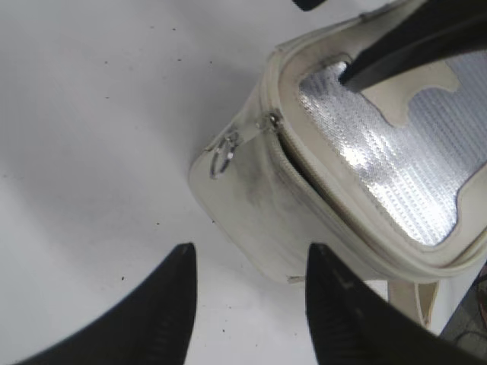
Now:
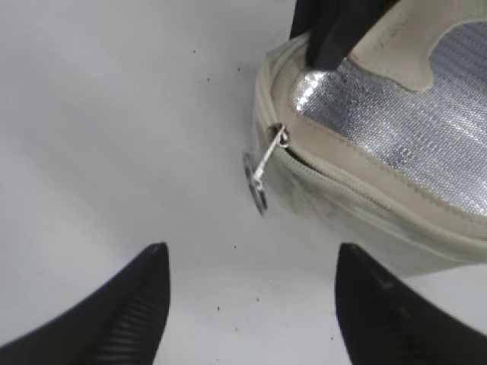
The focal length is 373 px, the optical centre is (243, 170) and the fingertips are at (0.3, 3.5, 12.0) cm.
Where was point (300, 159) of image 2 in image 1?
[287, 148]
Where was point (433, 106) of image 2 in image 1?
[401, 142]
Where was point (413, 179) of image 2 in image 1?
[376, 197]
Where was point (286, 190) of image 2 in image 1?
[251, 175]
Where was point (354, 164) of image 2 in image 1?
[335, 169]
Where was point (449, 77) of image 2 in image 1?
[417, 124]
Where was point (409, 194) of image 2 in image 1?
[371, 209]
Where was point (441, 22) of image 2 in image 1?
[422, 80]
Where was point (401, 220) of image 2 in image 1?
[359, 230]
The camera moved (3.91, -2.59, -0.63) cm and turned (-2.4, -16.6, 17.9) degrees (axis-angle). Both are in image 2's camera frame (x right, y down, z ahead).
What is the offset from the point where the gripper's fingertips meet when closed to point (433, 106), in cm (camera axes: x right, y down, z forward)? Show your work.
Same point in image 1: (401, 142)
Lens distortion: small
Corrected for the turn = (401, 142) rotated by (2.4, 16.6, -17.9) degrees = (527, 44)
Shift in x = 527 − 433 = 94 px
Pixels from centre = 527 − 243 = 284 px
Depth = (focal length × move right − pixels from centre × move ahead) / shift = (373 × 3.91 − 284 × (-0.63)) / 94 = (1458.43 − (-178.92)) / 94 = 1637.35 / 94 = 17.4 cm
Right of the camera ≈ 8.7 cm
Down from the camera ≈ -2.9 cm
From the fingertips = (right, down, depth) − fingertips = (8.7, -2.9, 17.4) − (0.3, 3.5, 12.0) = (8.4, -6.4, 5.4) cm
Between the fingers? no
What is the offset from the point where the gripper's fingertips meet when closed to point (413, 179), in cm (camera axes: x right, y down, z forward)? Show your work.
Same point in image 1: (376, 197)
Lens distortion: small
Corrected for the turn = (376, 197) rotated by (2.4, 16.6, -17.9) degrees = (514, 117)
Shift in x = 514 − 413 = 101 px
Pixels from centre = 514 − 243 = 271 px
Depth = (focal length × move right − pixels from centre × move ahead) / shift = (373 × 3.91 − 271 × (-0.63)) / 101 = (1458.43 − (-170.73)) / 101 = 1629.16 / 101 = 16.1 cm
Right of the camera = (x − centre x) × depth / focal length = (413 − 243) × 16.1 / 373 = 7.3 cm
Down from the camera = (y − centre y) × depth / focal length = (179 − 170) × 16.1 / 373 = 0.4 cm
From the fingertips = (right, down, depth) − fingertips = (7.3, 0.4, 16.1) − (0.3, 3.5, 12.0) = (7.0, -3.1, 4.1) cm
Between the fingers? no
